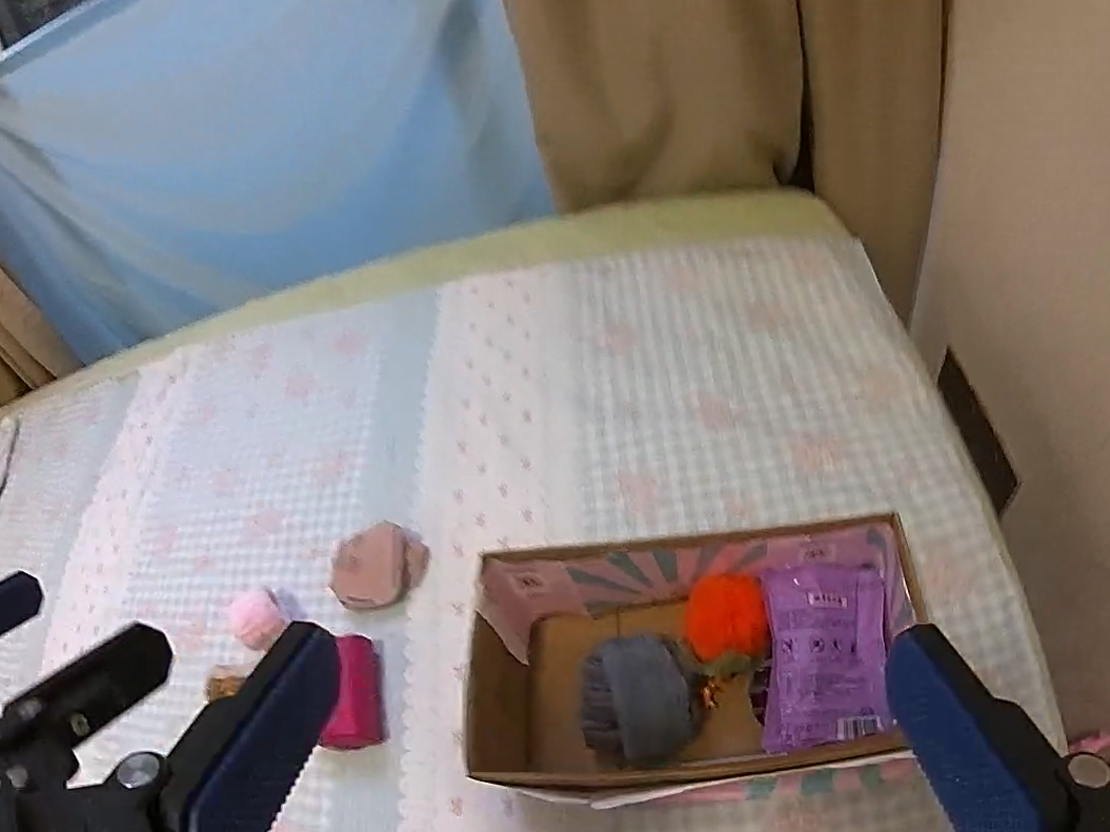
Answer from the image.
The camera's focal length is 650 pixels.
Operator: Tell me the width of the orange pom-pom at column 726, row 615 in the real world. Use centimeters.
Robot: 6.0 centimeters
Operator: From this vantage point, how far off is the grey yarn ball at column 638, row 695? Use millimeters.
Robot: 408 millimeters
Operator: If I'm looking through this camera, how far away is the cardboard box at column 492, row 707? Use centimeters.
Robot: 41.5 centimeters
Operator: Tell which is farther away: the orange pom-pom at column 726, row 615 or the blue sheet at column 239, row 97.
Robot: the blue sheet
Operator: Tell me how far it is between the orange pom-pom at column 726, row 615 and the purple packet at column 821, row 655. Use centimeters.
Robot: 7.4 centimeters
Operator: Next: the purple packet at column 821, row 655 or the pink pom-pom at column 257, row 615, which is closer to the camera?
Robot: the purple packet
